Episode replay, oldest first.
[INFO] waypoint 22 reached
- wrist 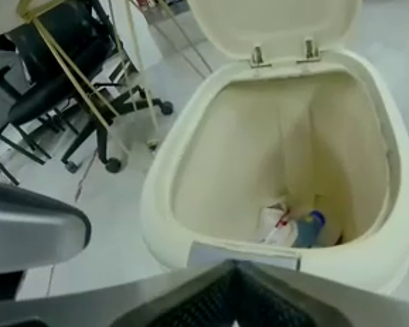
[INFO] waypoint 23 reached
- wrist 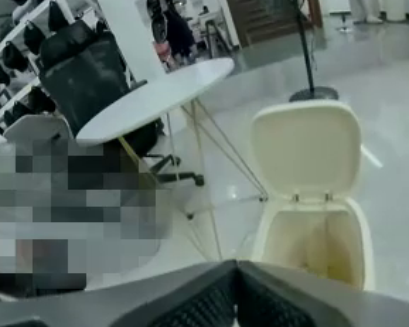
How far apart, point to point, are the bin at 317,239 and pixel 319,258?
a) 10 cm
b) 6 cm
a
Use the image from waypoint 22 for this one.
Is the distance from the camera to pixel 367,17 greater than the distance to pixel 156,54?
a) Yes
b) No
b
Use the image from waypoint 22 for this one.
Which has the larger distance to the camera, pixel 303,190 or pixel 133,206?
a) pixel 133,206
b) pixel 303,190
a
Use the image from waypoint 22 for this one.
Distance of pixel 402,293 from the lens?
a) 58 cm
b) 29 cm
b
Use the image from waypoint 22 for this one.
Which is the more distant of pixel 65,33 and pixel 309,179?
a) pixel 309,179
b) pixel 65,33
b
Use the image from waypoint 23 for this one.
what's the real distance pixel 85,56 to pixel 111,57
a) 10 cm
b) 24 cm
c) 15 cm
c
